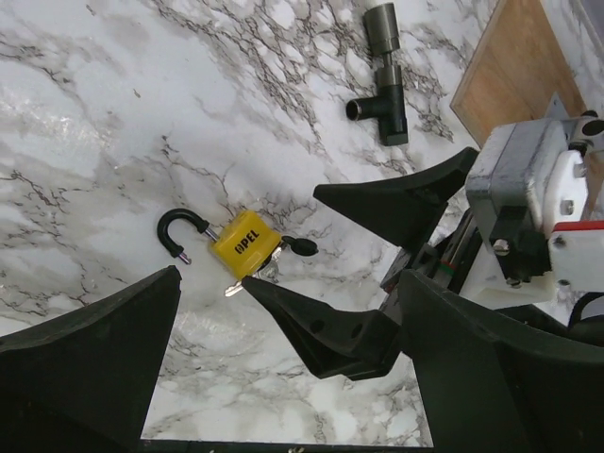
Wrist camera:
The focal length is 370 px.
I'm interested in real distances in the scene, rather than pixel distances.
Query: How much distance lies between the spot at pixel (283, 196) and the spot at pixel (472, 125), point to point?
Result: Around 27.8 cm, point to point.
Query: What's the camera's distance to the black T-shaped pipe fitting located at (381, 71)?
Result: Somewhere near 35.3 cm.
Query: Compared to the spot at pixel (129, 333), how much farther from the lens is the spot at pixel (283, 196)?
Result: Approximately 22.0 cm.
